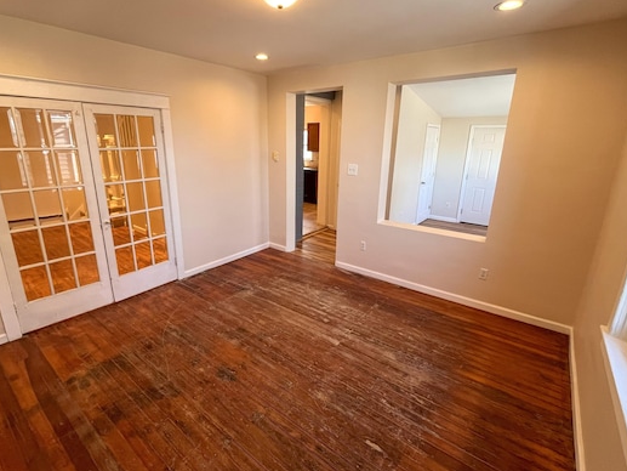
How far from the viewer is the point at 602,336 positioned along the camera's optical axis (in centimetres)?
180

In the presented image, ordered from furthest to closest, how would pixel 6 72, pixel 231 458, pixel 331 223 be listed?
pixel 331 223
pixel 6 72
pixel 231 458

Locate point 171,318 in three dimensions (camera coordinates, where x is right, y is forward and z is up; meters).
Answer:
(-1.38, 2.83, -0.80)

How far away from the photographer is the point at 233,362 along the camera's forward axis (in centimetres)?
233

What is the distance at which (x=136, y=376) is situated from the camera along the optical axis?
2.11m

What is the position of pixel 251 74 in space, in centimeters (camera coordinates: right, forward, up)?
(-86, 395, 218)

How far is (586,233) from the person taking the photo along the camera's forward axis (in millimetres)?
2690

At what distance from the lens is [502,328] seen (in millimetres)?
2968

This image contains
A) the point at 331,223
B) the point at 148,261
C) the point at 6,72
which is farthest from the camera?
the point at 331,223

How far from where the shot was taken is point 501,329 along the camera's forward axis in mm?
2949

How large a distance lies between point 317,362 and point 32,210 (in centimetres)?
276

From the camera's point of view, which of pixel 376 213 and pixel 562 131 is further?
pixel 376 213

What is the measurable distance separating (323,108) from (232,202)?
8.80 feet

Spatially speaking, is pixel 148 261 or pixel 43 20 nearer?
pixel 43 20

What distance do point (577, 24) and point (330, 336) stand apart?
3.11 meters

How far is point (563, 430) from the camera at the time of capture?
6.44 feet

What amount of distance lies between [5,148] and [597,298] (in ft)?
14.5

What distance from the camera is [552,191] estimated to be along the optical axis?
2.74 meters

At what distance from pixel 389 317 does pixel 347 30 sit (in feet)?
8.47

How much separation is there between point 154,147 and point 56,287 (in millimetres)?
1668

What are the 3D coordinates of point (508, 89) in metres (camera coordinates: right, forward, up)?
(2.89, 4.70, 2.20)

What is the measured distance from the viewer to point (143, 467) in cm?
154
